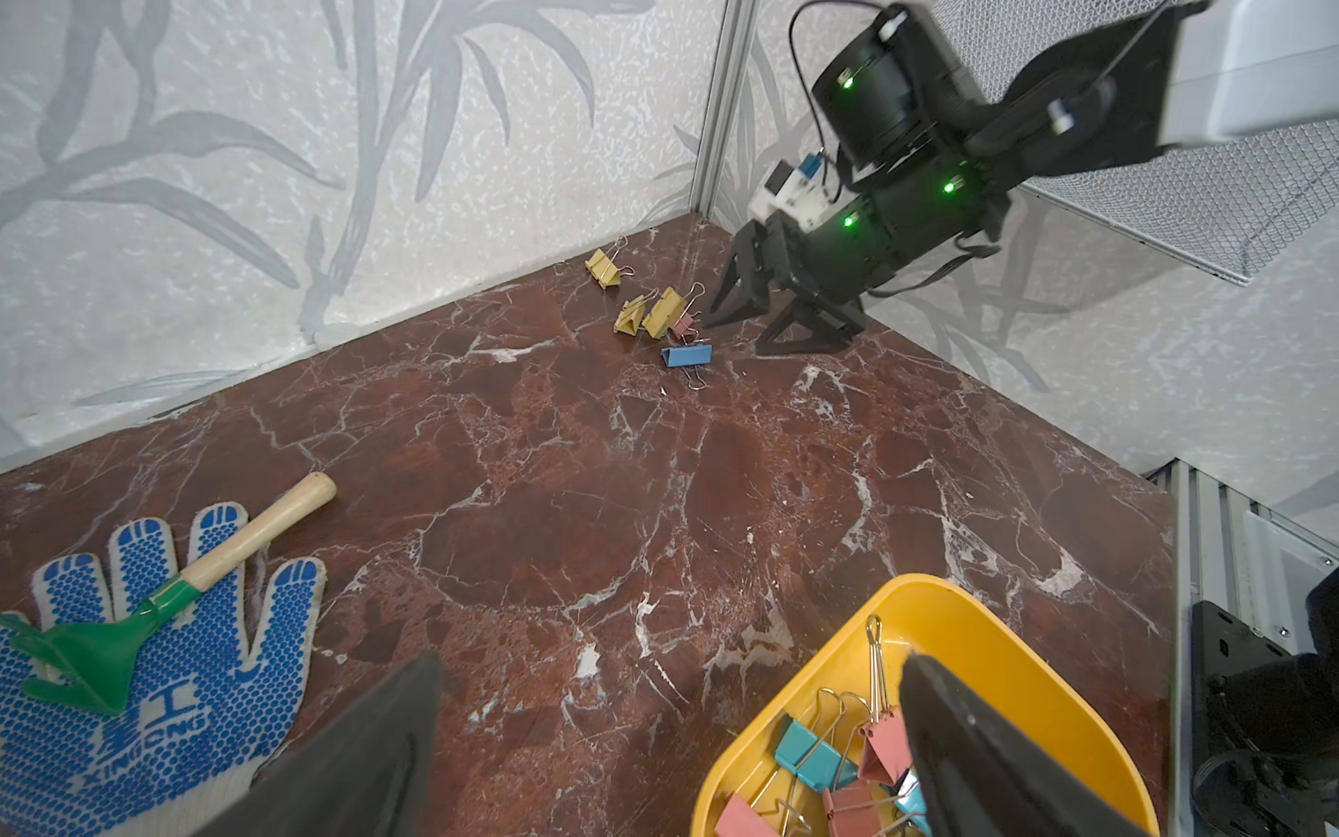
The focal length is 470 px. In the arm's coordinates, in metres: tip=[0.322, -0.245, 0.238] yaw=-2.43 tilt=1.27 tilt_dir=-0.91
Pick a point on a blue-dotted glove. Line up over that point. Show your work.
Blue-dotted glove: pixel (146, 771)
Where the gripper would land: (599, 835)
Offset right in the picture: about -0.228 m
Offset up in the picture: about 0.018 m
Picture right, in the arm's axes = (cos(yaw), sin(yaw)) = (cos(-2.43), sin(-2.43)) = (-0.757, -0.653)
Picture up, in the arm's axes = (-sin(yaw), cos(yaw)) = (0.653, -0.757)
Move = offset right * picture right + offset up * picture up = -0.228 * (-0.757, -0.653) + 0.018 * (0.653, -0.757) = (0.184, 0.135) m
Goal = tip + move = (0.322, -0.245) + (0.184, 0.135) = (0.506, -0.110) m
Distance to move = sqrt(0.184^2 + 0.135^2) = 0.228 m
Lined up already (within 0.02 m)? 0.228 >= 0.02, so no
